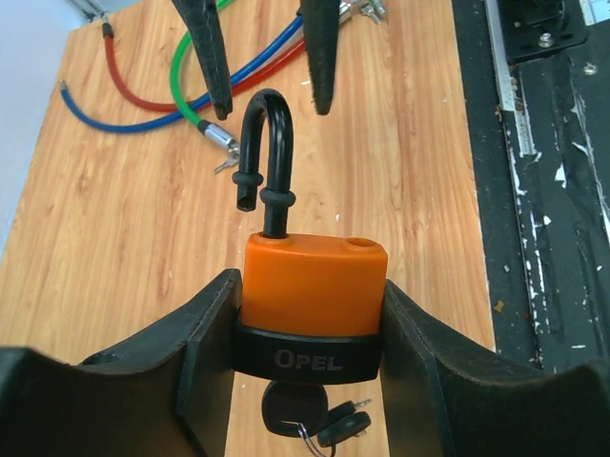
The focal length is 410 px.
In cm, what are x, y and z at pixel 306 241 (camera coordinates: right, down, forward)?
(0.1, 0.4, 11.9)

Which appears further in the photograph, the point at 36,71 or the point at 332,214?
the point at 36,71

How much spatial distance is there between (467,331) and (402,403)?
0.889 feet

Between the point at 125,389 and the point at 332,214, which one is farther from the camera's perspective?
the point at 332,214

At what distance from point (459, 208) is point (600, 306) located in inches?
5.34

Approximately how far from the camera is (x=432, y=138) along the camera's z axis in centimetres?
41.4

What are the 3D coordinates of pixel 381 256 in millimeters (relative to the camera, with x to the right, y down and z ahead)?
(22, 8, 116)

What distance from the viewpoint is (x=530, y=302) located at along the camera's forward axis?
1.078 feet

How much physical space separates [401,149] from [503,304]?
0.594 ft

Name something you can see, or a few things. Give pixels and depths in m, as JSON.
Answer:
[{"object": "padlock", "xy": [314, 271], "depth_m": 0.113}]

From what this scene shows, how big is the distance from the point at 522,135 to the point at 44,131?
0.76 m

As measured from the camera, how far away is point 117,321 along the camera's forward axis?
509 mm

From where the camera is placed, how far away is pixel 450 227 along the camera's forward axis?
1.234 feet

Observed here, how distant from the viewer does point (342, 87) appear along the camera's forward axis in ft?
1.59

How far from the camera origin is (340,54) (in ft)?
1.65

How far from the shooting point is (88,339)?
1.706ft

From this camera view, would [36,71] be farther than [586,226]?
Yes

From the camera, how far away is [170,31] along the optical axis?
67.7cm
